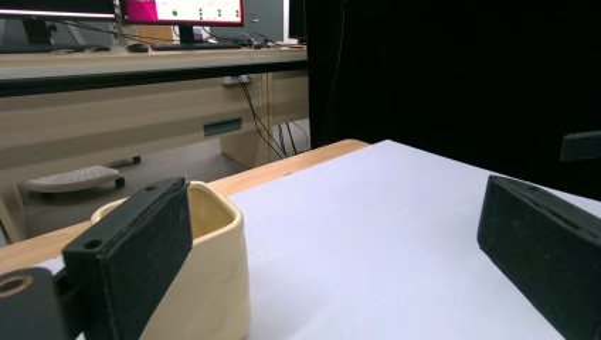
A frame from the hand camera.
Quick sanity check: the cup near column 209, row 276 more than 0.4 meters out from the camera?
Nope
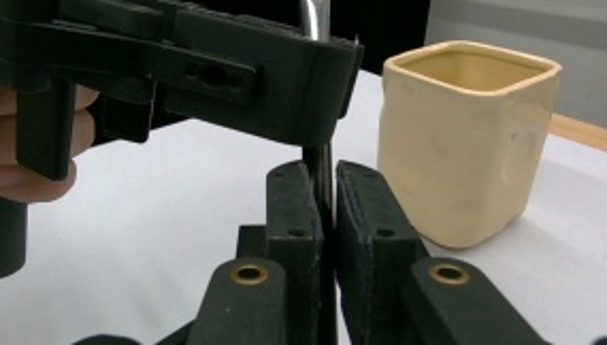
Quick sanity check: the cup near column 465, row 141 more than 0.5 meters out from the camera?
Nope
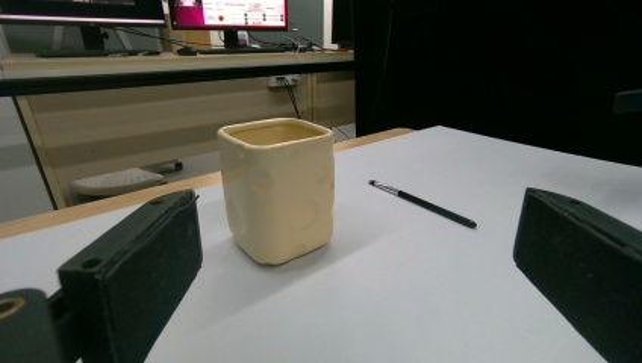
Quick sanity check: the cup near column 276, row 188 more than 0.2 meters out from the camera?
Yep
